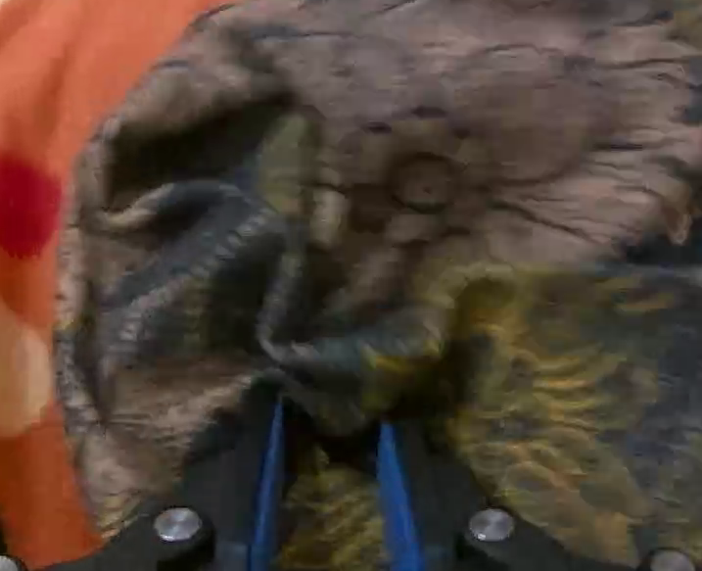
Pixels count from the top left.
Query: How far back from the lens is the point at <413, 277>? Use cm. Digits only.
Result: 10.6
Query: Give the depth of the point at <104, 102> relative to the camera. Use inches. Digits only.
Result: 5.6
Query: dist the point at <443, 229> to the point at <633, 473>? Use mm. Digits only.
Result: 59
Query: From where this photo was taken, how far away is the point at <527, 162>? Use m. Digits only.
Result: 0.115
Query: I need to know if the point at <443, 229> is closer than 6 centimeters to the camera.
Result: No.
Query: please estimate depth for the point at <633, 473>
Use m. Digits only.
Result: 0.099
